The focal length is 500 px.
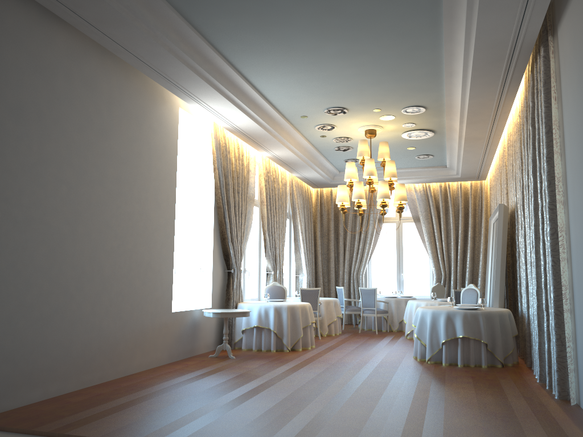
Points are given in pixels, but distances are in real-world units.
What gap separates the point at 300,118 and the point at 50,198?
519 centimetres

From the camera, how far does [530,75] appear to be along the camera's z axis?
6.87m

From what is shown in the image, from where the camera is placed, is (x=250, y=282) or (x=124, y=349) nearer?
(x=124, y=349)

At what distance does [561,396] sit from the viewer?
554 cm

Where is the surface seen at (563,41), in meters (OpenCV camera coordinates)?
(2.95, -1.92, 5.48)

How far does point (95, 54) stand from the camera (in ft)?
20.6

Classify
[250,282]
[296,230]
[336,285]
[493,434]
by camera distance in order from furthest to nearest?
[336,285] > [296,230] > [250,282] > [493,434]

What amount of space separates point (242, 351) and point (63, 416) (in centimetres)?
449

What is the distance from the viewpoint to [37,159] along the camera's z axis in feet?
17.5

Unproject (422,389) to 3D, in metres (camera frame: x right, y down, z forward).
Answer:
(1.56, 2.03, 5.99)

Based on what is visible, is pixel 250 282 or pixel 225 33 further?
pixel 250 282

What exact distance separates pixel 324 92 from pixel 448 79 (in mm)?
1934

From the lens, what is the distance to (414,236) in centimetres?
2115

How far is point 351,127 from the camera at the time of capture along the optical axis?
1013 cm

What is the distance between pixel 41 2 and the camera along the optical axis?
513 cm

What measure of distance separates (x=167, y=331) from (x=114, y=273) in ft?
5.25

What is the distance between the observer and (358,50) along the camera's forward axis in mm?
6730

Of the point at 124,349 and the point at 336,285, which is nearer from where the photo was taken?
the point at 124,349

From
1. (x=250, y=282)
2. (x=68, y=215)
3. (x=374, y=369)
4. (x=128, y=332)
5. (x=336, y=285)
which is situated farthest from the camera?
(x=336, y=285)

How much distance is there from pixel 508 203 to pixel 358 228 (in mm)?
5435

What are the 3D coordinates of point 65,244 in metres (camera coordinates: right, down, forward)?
(-2.55, 0.29, 5.70)

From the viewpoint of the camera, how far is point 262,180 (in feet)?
37.7

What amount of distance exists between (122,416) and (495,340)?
5502 mm
